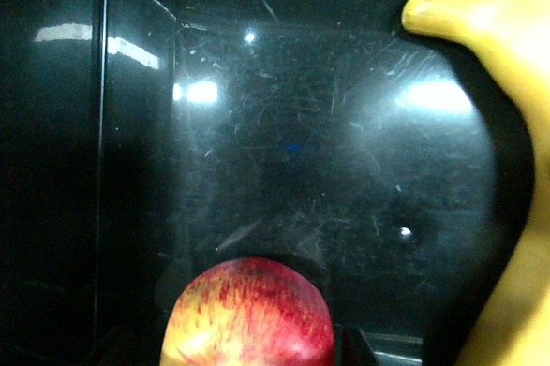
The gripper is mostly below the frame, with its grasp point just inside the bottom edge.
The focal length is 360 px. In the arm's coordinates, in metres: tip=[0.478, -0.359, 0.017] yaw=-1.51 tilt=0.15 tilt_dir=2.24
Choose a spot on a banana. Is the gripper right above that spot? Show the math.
Banana: pixel (542, 262)
Where the gripper would land: (238, 356)
Gap right in the image ≈ 0.117 m
Gap up in the image ≈ 0.049 m
Image right, in the arm's axes = (cos(yaw), sin(yaw)) = (cos(-1.51), sin(-1.51)) = (0.061, -0.998)
Image up, in the arm's axes = (-sin(yaw), cos(yaw)) = (0.998, 0.061)
Move = gap right · image right + gap up · image up = 0.117 · (0.061, -0.998) + 0.049 · (0.998, 0.061) = (0.056, -0.114) m
Target = tip + move = (0.478, -0.359) + (0.056, -0.114) = (0.534, -0.473) m
Length of the move = √(0.056² + (-0.114)²) = 0.127 m
Lined up (within 0.02 m)? 0.127 ≥ 0.02, so no
